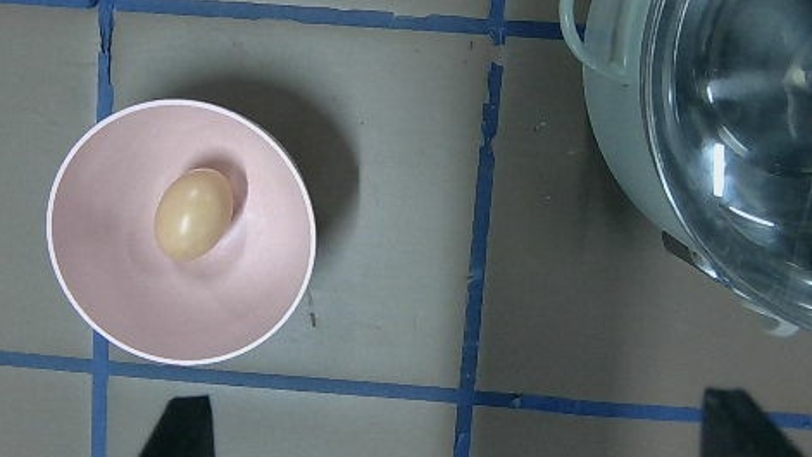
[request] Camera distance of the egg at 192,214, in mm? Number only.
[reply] 476
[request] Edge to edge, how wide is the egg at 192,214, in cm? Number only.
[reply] 4.5
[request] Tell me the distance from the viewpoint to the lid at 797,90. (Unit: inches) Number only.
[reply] 17.6
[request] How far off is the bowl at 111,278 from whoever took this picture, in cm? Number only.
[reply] 47.2
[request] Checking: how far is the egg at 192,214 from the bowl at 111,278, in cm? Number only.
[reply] 6.0
